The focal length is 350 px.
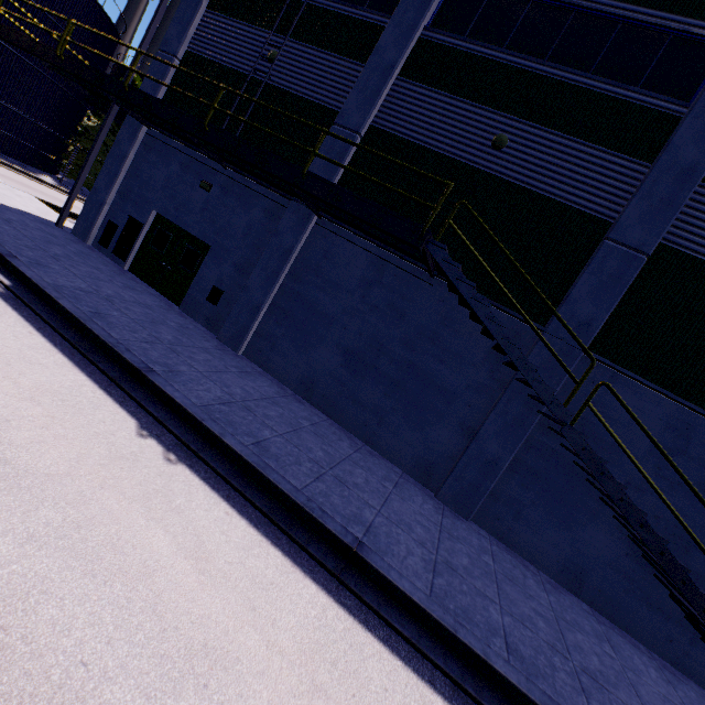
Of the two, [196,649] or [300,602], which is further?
[300,602]

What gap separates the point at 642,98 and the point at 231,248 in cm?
1154

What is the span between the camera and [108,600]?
3.13 meters

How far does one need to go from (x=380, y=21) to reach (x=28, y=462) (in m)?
13.5

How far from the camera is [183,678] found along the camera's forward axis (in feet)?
9.56

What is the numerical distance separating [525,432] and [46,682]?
868 cm

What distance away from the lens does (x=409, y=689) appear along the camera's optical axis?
3953 mm

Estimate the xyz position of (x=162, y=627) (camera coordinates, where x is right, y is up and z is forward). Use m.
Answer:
(-1.71, -2.47, 3.17)

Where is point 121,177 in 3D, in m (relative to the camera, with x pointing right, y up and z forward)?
(-8.57, 6.49, 13.09)

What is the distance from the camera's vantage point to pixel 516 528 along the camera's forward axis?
857 cm

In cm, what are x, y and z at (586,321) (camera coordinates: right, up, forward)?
(544, 73, 820)

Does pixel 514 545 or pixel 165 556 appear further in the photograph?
pixel 514 545

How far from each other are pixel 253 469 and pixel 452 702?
3.90 metres

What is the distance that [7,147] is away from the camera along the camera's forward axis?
24.0 m

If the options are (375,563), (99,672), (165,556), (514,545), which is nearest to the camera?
(99,672)

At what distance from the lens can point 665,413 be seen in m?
7.82

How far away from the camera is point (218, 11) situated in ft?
40.2

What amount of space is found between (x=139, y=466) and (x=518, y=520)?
27.2 ft

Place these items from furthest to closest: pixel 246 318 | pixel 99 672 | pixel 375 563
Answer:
pixel 246 318, pixel 375 563, pixel 99 672

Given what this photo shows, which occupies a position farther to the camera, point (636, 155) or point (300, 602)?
point (636, 155)

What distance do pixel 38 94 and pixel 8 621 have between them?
34500mm

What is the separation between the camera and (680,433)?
7723mm

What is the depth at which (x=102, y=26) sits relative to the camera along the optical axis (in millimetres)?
25641
